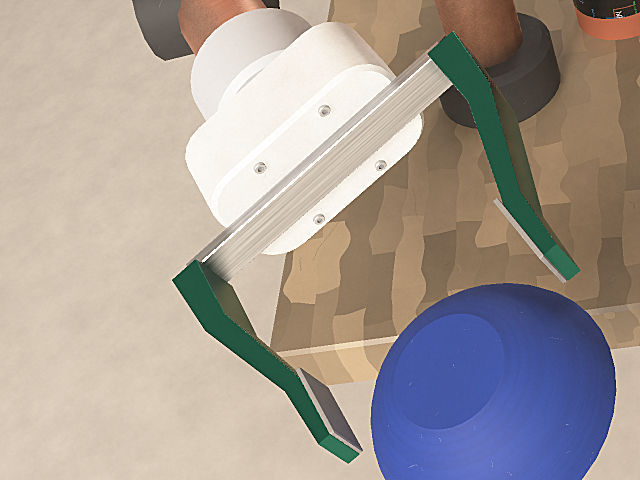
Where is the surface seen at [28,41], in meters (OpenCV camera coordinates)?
(-0.526, -0.358, 2.359)

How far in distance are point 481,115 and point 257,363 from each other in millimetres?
122

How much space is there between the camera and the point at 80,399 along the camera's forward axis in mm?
1655

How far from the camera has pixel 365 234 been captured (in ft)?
2.29

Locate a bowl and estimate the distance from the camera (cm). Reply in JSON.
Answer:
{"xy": [494, 389], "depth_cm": 41.0}

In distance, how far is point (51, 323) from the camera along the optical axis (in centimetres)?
177.9

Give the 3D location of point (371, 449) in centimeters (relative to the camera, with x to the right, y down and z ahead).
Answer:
(5.7, 23.2, 144.6)

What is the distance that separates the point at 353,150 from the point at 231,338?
91 mm

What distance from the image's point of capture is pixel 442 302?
1.469ft

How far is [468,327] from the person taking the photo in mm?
427

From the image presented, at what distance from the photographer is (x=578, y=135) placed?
699mm

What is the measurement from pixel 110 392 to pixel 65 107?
2.217 feet

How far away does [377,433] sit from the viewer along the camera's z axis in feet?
1.45

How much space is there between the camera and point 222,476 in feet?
4.88

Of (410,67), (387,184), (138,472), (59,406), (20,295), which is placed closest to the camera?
(410,67)

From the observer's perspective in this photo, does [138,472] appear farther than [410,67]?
Yes

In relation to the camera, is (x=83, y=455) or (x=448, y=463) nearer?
(x=448, y=463)

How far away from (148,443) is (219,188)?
3.582 ft
